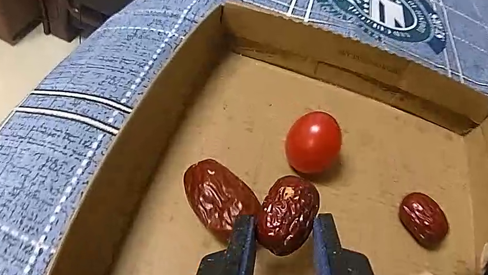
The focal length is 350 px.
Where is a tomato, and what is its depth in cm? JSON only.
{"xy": [313, 141], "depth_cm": 16.6}
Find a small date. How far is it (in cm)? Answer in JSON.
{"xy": [424, 220], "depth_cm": 16.7}
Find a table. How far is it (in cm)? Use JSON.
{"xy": [74, 116], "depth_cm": 16.2}
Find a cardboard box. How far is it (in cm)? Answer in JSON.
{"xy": [432, 99], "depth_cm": 22.1}
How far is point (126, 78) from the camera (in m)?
0.185
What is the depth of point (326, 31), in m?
0.205
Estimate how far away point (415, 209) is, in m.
0.170
